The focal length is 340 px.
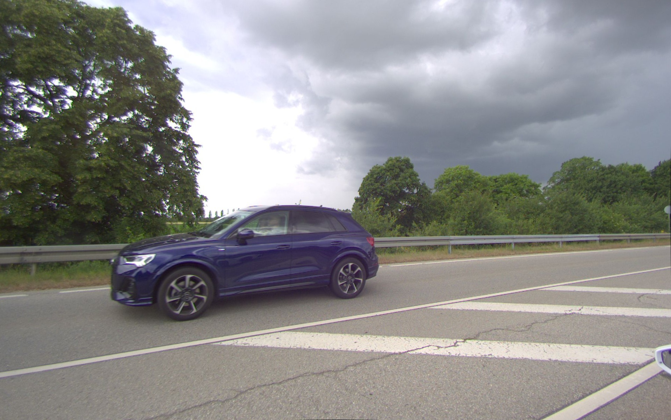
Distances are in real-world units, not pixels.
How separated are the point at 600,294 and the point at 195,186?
14.2m

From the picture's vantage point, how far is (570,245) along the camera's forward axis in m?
16.7

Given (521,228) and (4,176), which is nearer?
(4,176)

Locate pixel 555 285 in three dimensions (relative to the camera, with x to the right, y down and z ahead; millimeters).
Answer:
(4642, 1484, 7344)

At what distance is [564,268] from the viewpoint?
31.9ft

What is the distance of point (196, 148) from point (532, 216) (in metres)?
18.1

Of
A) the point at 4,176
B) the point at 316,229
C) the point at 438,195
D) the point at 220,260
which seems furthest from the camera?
the point at 438,195

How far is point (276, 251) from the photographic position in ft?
17.5

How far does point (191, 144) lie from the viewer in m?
14.7

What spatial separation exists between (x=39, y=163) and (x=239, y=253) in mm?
8123

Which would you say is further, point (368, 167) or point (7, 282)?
point (368, 167)

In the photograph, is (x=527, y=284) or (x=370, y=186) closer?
(x=527, y=284)

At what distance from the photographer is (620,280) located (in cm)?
804

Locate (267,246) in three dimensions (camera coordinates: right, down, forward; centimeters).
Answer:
(-107, 50, 524)

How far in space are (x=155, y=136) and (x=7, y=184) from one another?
5033 mm

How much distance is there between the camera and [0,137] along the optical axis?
9385 millimetres

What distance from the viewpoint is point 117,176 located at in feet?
34.6

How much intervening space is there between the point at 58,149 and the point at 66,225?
221 centimetres

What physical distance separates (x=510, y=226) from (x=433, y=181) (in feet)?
106

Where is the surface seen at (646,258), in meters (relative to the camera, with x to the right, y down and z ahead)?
(11.30, 1.61, 12.61)

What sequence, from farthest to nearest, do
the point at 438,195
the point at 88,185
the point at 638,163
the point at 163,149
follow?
1. the point at 638,163
2. the point at 438,195
3. the point at 163,149
4. the point at 88,185

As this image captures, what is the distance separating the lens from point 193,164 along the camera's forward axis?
48.3 ft

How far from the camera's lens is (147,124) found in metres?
13.1
